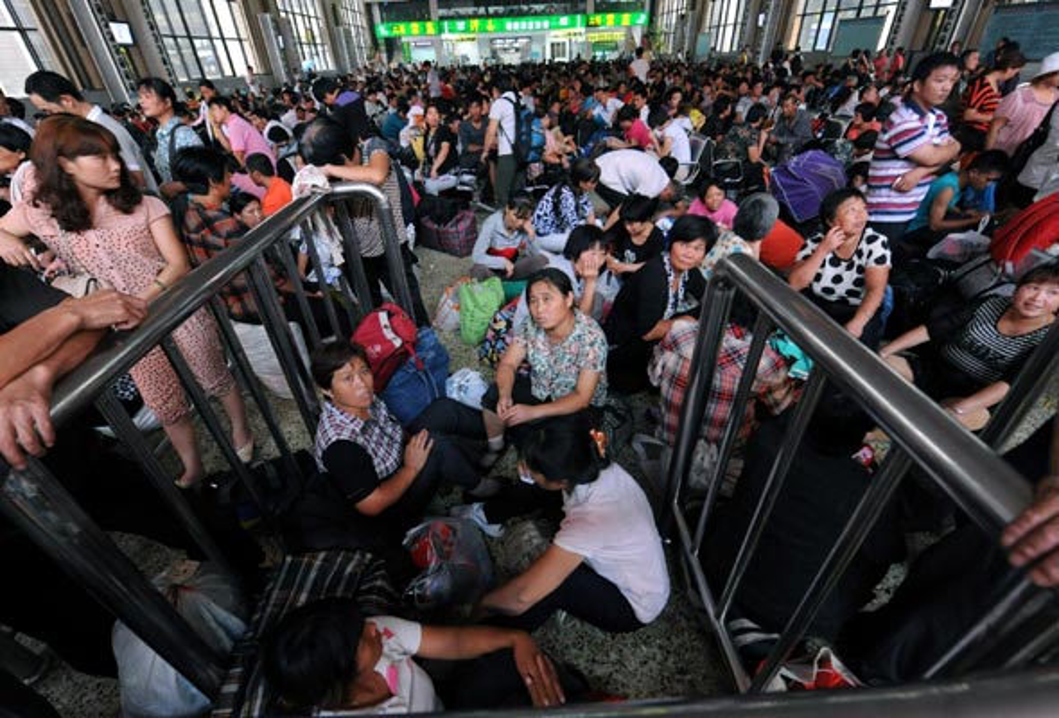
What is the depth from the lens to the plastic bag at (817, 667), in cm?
102.8
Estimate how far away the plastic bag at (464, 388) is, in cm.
252.3
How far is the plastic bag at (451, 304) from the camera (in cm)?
332.8
